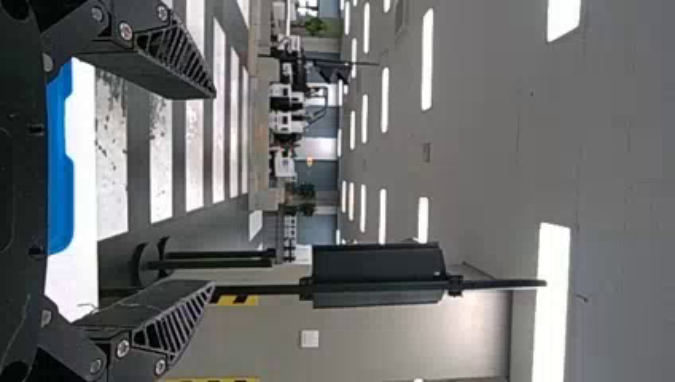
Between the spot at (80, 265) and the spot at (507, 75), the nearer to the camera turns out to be the spot at (80, 265).
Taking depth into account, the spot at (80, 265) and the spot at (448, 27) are 420 cm apart.
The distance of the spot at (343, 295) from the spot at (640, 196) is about 149 cm.
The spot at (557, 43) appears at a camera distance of 214 cm.
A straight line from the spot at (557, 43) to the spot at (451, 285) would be 166 cm long.
